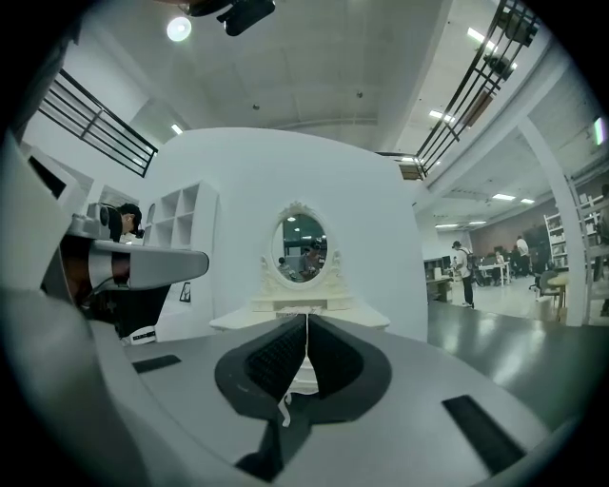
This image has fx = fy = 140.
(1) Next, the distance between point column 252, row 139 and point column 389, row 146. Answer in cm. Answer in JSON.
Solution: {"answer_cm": 505.8}
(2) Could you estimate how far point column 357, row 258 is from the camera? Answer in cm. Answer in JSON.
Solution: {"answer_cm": 106.4}
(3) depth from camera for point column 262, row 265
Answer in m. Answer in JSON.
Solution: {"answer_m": 1.106}
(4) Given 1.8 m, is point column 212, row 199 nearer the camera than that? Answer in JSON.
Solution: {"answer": true}
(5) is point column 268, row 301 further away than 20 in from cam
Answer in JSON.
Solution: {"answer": true}
